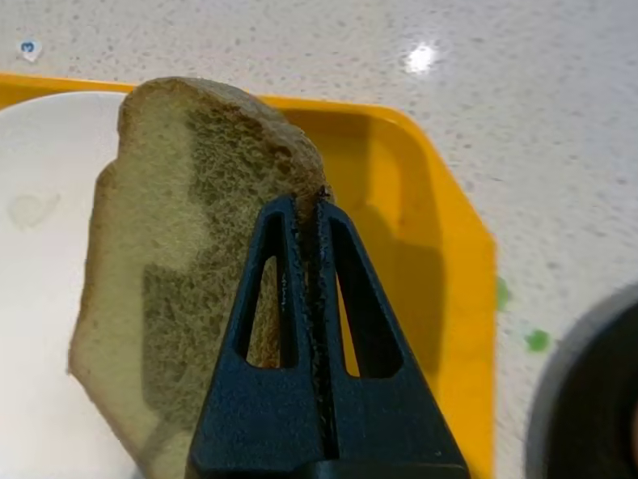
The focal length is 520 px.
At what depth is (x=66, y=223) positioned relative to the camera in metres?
0.224

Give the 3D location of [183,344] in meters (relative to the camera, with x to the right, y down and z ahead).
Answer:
(-0.040, 0.031, 0.149)

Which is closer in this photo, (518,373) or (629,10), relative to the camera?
(518,373)

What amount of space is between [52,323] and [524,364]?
217mm

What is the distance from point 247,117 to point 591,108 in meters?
0.223

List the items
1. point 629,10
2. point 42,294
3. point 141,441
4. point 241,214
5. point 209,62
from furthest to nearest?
point 629,10 → point 209,62 → point 42,294 → point 141,441 → point 241,214

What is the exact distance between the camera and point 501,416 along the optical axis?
0.251 metres

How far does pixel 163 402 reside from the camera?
0.157 metres

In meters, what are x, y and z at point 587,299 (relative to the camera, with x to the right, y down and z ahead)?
(0.127, 0.029, 0.265)

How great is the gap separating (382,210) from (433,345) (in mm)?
69

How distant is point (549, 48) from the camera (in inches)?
11.17

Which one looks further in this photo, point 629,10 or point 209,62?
point 629,10

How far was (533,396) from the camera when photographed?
254 millimetres

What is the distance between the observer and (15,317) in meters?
0.215

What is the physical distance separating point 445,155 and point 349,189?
50 millimetres

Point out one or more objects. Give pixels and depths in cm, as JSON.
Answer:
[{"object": "bread", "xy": [168, 256], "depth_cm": 14.8}]

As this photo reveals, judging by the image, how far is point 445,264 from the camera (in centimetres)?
23.4

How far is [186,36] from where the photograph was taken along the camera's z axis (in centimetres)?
25.5
